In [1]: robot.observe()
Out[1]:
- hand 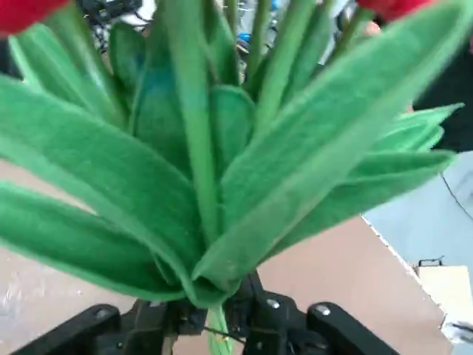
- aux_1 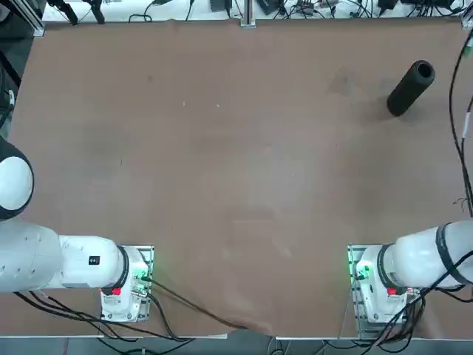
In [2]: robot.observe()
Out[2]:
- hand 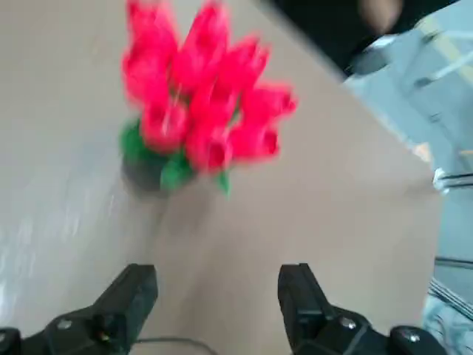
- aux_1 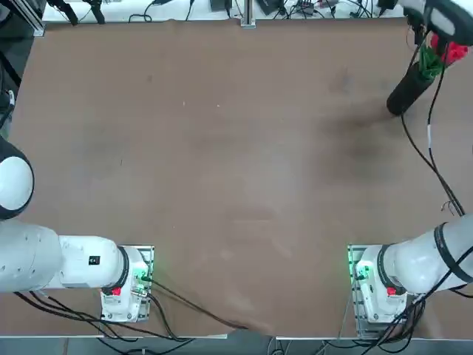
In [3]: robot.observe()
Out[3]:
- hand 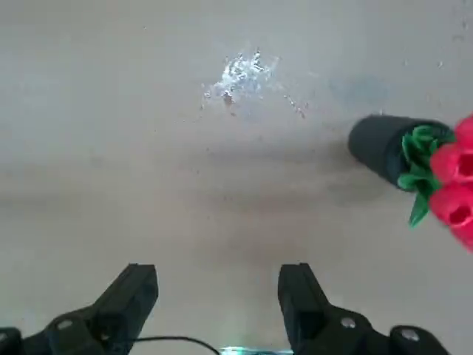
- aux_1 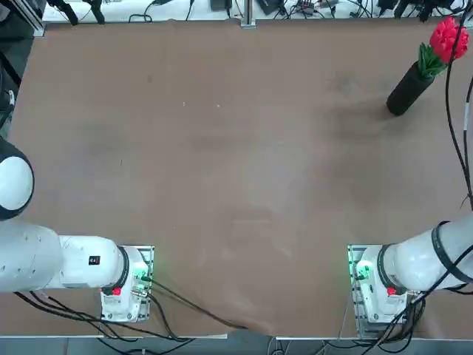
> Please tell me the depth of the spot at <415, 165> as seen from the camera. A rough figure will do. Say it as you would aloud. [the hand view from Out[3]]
Thirty-four centimetres.
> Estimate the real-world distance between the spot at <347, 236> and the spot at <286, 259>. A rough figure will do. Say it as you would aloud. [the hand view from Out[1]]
Nineteen centimetres.
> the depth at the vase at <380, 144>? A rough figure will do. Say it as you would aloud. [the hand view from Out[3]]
Thirty-eight centimetres.
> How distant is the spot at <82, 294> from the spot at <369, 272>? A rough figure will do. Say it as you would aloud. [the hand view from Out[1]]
Sixty-eight centimetres.
